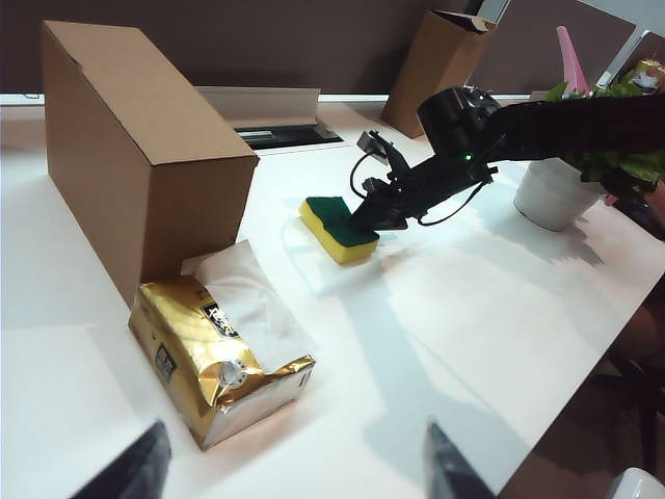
- If I wanted my jaws lined up with the box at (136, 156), how far would I slide sideways? Measure in millimeters. Roughly is fine. Digits only. Use signs: + is right.
= -144
- How far left or right of the fingertips is the tissue pack? Measure in millimeters. Roughly is fine. Digits only. Count right as positive.
= -87
- how much further forward from the gripper tips to the box
Measure in millimeters. Roughly is fine. Digits only.
= 273
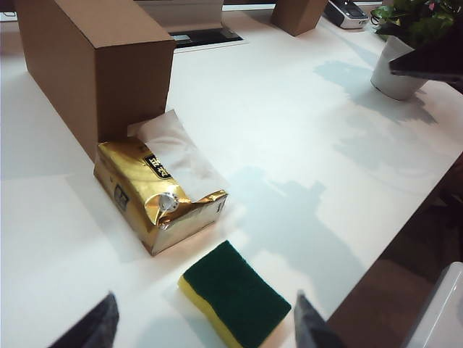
- If I wanted my jaws lined up with the sponge at (235, 294), how far would I slide sideways? Measure in millimeters. Roughly is fine. Digits only. Use signs: + is right.
= 5
- how much further forward from the gripper tips to the sponge at (235, 294)
Measure in millimeters. Roughly is fine. Digits only.
= 173
